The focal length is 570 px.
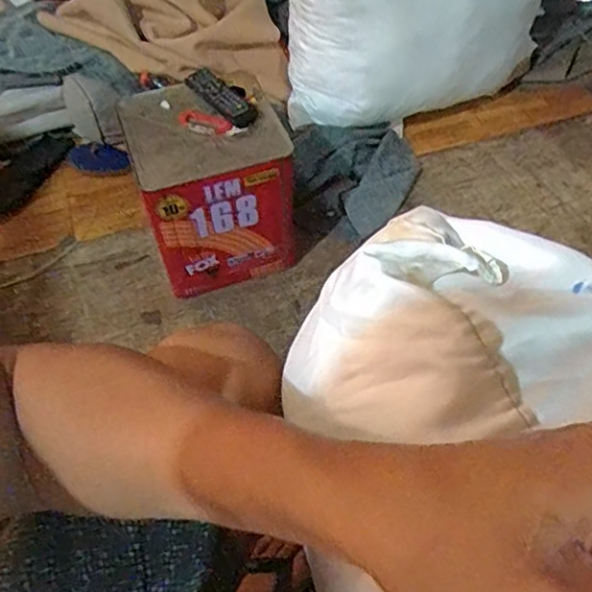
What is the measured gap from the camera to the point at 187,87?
0.912 meters

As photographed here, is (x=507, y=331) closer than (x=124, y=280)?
Yes

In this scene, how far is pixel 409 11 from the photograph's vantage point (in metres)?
1.011

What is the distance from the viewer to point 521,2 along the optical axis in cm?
113.4

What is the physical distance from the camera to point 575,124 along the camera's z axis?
4.134 ft

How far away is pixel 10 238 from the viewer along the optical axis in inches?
41.82

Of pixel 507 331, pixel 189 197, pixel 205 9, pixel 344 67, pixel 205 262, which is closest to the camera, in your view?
pixel 507 331

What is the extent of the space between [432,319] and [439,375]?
2.6cm

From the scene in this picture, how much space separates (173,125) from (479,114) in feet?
2.376

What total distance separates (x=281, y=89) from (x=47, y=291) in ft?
2.277

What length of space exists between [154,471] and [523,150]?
3.850 feet

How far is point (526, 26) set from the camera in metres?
1.213

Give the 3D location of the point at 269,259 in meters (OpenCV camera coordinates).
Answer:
(-0.047, -0.063, 0.997)

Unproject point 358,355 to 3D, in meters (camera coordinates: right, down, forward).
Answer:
(0.031, 0.030, 0.288)

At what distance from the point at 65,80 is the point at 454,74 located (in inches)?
30.29

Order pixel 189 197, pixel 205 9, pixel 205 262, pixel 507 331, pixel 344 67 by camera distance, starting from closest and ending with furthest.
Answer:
pixel 507 331 → pixel 189 197 → pixel 205 262 → pixel 344 67 → pixel 205 9

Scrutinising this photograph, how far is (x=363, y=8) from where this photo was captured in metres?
0.990

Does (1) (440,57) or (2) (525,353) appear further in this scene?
(1) (440,57)

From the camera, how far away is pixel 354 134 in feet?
3.745

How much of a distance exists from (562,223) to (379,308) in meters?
0.947

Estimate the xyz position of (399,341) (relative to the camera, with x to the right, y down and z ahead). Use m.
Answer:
(0.049, 0.021, 0.269)

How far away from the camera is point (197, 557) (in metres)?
0.377

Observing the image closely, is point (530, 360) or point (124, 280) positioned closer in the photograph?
point (530, 360)
